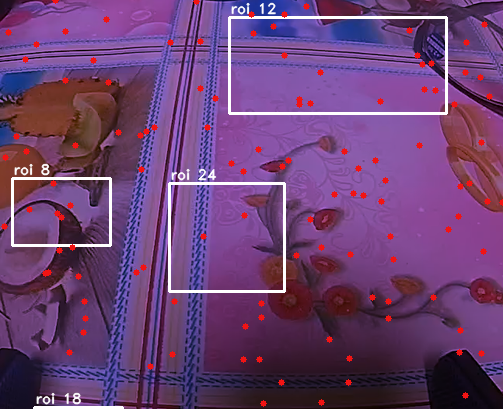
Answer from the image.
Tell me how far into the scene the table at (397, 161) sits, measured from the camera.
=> 0.160m
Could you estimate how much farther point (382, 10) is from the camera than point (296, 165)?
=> 0.069m
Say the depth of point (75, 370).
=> 0.113m
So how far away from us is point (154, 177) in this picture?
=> 0.153m
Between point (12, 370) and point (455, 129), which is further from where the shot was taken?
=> point (455, 129)
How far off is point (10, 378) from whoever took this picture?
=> 0.091m
